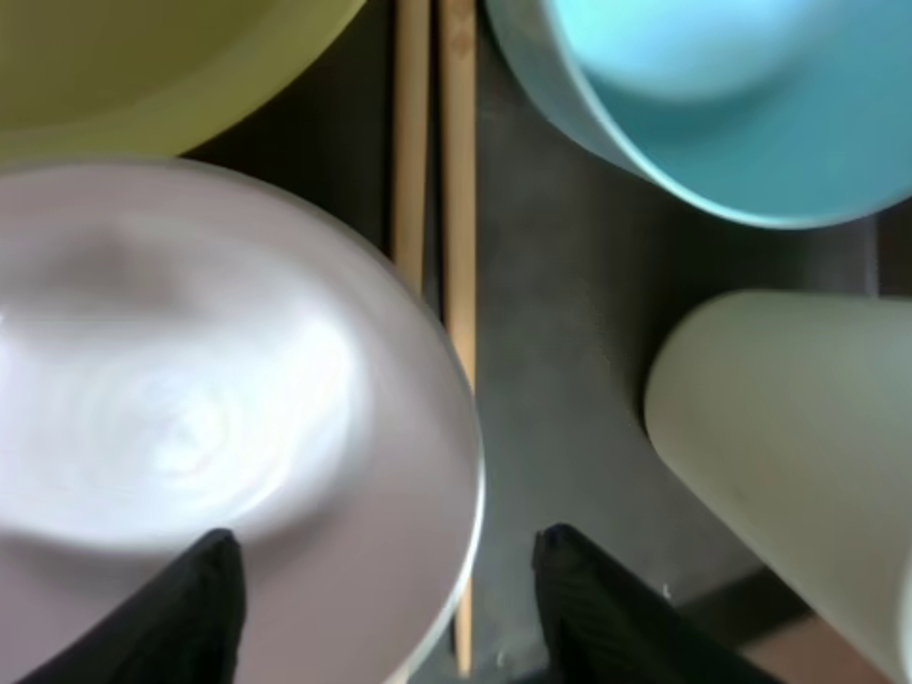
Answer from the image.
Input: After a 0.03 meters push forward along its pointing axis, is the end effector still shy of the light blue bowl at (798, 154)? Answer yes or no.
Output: yes
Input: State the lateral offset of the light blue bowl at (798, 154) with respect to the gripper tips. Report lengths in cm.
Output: Should be 9.0 centimeters to the right.
